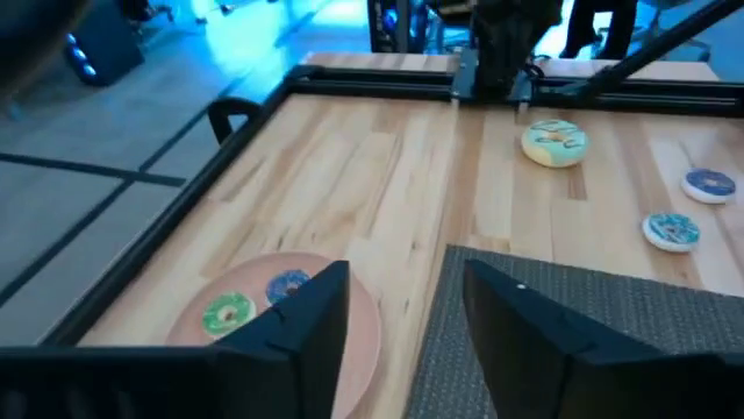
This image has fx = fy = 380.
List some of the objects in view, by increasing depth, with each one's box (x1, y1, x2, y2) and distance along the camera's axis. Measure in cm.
- dark gray placemat: [406, 246, 744, 419], 31.2 cm
- green donut: [202, 292, 256, 336], 35.4 cm
- blue donut: [649, 214, 700, 244], 38.4 cm
- pink plate: [166, 253, 381, 419], 38.8 cm
- blue donut: [686, 169, 736, 197], 42.8 cm
- yellow donut: [521, 120, 588, 168], 48.7 cm
- black computer tower: [367, 0, 429, 54], 244.3 cm
- black computer tower: [64, 1, 144, 86], 299.9 cm

